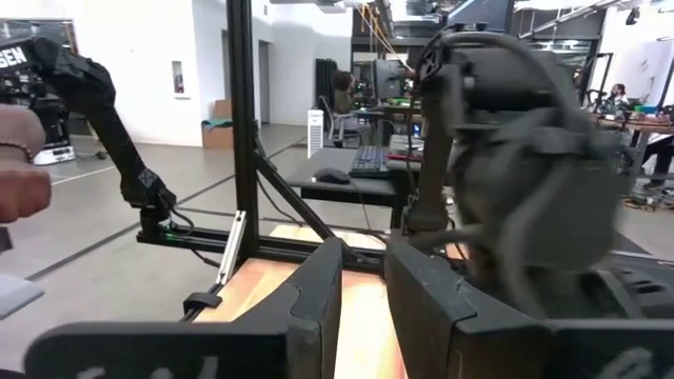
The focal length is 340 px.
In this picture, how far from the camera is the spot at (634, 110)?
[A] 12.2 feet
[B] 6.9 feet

A

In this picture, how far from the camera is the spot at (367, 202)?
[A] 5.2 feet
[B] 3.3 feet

B

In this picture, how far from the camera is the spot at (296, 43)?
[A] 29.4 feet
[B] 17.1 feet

B

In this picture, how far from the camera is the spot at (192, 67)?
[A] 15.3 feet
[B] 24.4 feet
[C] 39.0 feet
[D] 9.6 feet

A

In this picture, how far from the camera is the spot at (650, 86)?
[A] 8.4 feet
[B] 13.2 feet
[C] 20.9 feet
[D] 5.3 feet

B

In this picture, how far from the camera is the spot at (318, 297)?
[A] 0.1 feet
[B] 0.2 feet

B

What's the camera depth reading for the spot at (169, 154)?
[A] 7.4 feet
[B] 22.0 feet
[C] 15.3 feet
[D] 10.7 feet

C

